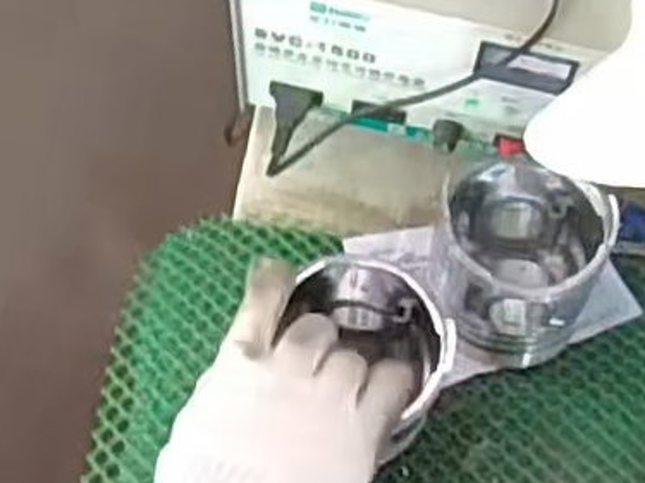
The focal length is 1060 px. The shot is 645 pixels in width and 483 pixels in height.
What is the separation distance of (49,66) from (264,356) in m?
0.95

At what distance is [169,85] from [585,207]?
0.82 meters

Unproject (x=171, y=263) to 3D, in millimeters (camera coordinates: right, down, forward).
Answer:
(-87, 12, 618)

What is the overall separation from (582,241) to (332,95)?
0.548ft

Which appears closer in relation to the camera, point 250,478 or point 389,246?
point 250,478

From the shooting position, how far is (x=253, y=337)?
18.50 inches

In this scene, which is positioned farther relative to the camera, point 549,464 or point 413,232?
point 413,232

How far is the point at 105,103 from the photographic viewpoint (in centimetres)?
132.5

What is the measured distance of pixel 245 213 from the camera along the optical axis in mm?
640

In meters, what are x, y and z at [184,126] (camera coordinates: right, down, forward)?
(-0.172, -0.144, 1.315)

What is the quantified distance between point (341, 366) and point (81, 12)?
3.071 ft

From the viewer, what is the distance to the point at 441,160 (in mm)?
651

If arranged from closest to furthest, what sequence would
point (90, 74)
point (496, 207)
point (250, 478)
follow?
point (250, 478), point (496, 207), point (90, 74)

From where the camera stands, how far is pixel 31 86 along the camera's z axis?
1.33m

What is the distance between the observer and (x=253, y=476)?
42.7 centimetres

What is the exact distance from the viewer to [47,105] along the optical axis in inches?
52.65

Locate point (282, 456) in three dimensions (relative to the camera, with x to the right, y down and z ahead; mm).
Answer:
(-16, 85, 436)

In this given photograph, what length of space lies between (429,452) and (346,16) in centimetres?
23.2

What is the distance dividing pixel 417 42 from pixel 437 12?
2.5cm

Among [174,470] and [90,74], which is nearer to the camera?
[174,470]

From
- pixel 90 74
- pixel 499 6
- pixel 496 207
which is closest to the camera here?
pixel 499 6

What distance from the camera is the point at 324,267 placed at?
1.736 feet

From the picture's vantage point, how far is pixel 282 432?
44.3cm
